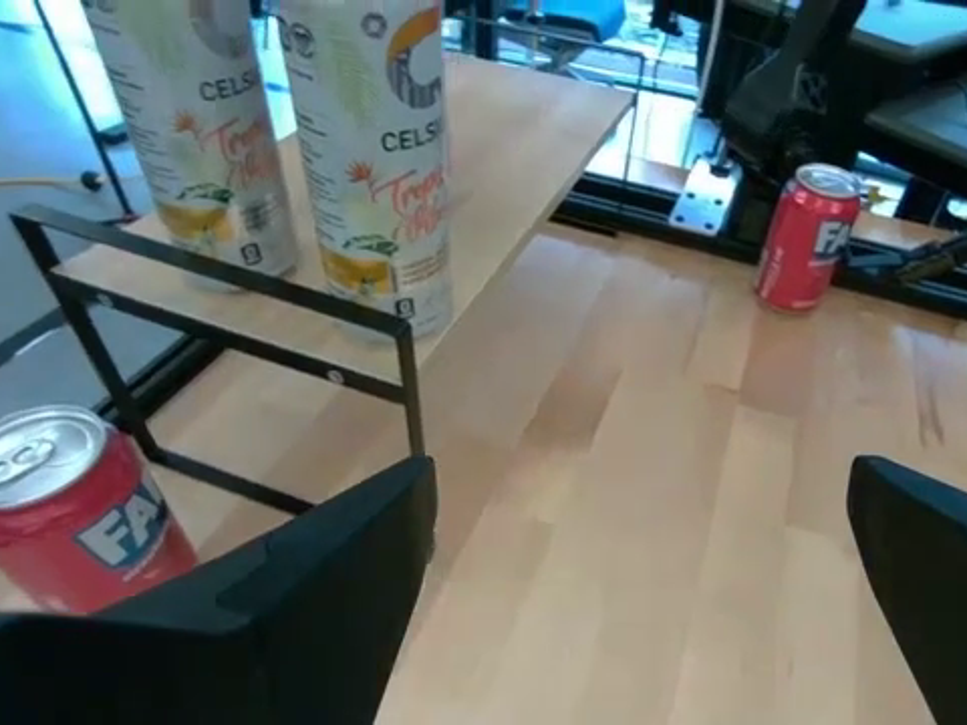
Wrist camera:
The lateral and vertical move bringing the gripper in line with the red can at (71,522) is 21.7 cm left and 9.4 cm down.
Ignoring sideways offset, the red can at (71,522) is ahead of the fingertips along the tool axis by 13.0 cm.
